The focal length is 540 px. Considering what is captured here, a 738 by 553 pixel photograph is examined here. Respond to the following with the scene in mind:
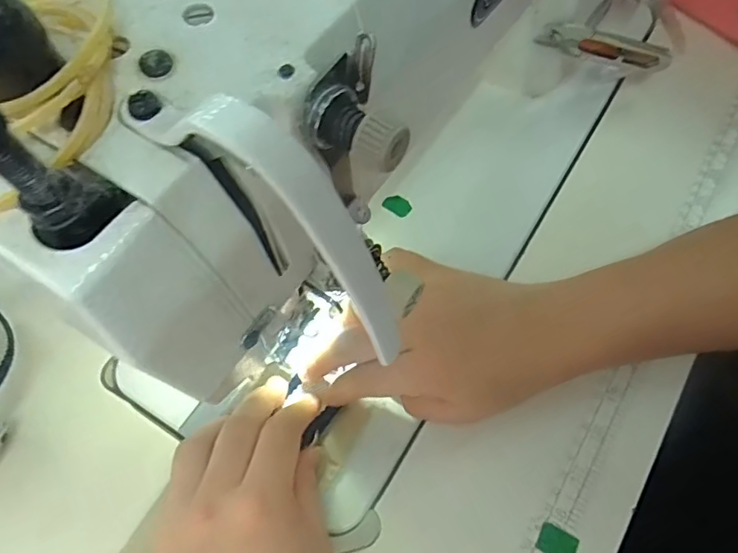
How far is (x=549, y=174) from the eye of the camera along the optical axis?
1.261 feet

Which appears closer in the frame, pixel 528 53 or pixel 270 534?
pixel 270 534

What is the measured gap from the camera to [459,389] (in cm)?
26.8

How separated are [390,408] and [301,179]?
0.754 feet

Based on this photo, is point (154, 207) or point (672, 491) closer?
point (154, 207)

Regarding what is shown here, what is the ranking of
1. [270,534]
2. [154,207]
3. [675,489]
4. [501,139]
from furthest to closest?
1. [675,489]
2. [501,139]
3. [270,534]
4. [154,207]

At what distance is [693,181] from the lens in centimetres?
36.2

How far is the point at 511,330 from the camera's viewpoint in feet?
0.901

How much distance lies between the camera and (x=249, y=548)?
227mm

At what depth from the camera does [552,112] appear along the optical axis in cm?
40.6

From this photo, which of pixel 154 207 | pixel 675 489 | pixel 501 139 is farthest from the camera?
pixel 675 489

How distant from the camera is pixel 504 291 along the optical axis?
0.936ft

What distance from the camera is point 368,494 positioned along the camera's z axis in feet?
0.963

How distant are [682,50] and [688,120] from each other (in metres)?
0.071

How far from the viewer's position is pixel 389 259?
295 mm

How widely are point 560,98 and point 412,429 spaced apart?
0.281 meters

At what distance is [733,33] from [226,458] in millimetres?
476

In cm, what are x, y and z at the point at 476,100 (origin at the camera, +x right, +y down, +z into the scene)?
(8.3, -13.5, 40.5)

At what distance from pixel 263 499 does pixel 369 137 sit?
17.3 centimetres

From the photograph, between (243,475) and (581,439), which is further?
(581,439)

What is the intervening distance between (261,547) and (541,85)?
1.161ft

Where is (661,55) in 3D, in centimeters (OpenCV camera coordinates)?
(20.9, -15.8, 36.3)

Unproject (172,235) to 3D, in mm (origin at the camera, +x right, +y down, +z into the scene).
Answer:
(-45, -9, 129)
